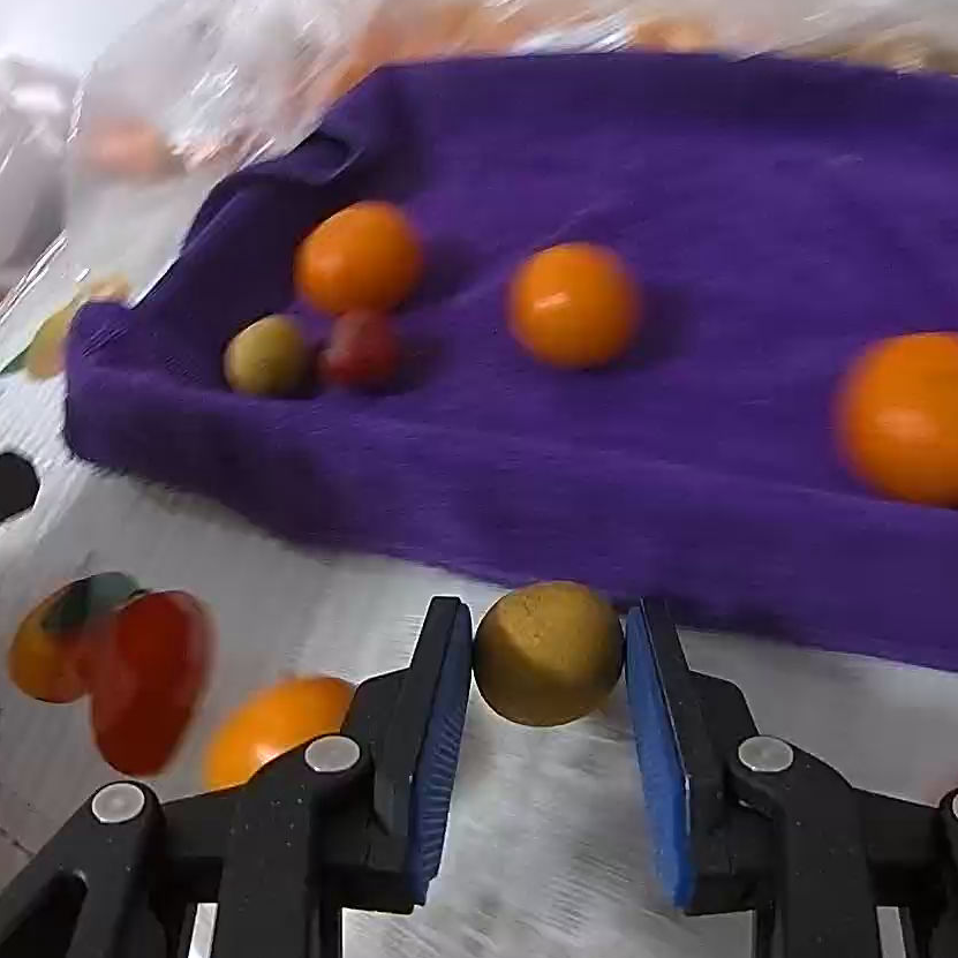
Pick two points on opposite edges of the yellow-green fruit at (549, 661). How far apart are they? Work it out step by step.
Physical size ~ 2.5 cm
Edges: (549, 583), (549, 728)
Size in the image = 728 - 583 = 145 px
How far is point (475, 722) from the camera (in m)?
0.141
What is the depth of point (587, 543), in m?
0.140
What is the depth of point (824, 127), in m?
0.241
